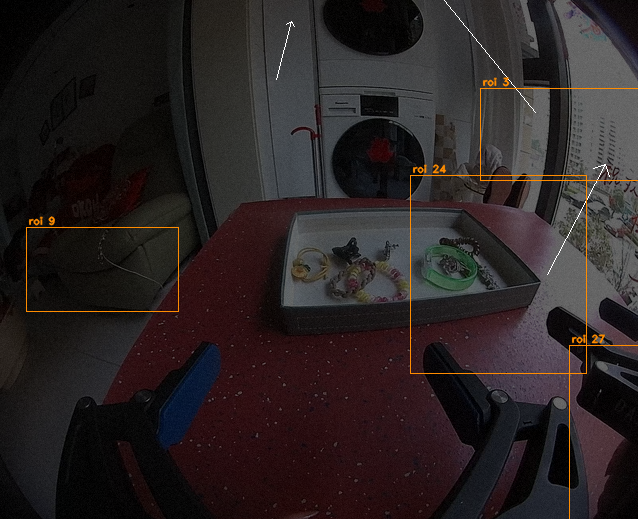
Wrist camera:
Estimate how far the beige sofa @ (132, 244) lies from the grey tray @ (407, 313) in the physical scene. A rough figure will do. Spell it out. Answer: Ninety-two centimetres.
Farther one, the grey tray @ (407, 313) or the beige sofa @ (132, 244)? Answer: The beige sofa.
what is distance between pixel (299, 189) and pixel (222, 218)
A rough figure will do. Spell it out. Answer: Forty-six centimetres.
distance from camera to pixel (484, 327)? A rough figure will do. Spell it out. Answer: Twenty-one centimetres.
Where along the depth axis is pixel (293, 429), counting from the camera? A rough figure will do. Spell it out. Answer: Fifteen centimetres.
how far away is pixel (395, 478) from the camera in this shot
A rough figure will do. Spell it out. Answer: Eleven centimetres.
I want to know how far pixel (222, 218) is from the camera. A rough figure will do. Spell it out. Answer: One hundred ten centimetres.
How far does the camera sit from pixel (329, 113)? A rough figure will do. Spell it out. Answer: One hundred four centimetres.
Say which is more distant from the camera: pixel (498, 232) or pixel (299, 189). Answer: Pixel (299, 189).
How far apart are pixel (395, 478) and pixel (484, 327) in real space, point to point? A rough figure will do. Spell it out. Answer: Seventeen centimetres.
